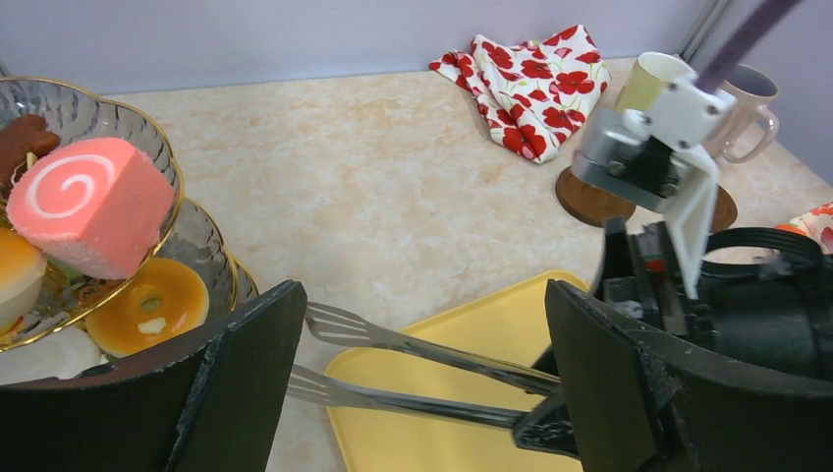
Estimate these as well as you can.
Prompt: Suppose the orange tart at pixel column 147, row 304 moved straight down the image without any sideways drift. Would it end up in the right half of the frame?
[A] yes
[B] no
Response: B

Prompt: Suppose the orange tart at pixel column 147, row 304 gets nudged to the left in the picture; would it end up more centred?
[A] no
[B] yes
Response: A

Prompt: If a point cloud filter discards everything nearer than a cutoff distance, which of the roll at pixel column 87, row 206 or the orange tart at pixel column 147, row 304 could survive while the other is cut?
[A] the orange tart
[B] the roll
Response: A

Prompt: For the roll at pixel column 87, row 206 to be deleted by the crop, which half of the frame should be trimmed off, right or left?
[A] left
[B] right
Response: A

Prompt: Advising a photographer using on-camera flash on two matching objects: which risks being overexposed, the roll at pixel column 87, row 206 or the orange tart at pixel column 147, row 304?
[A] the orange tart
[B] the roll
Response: B

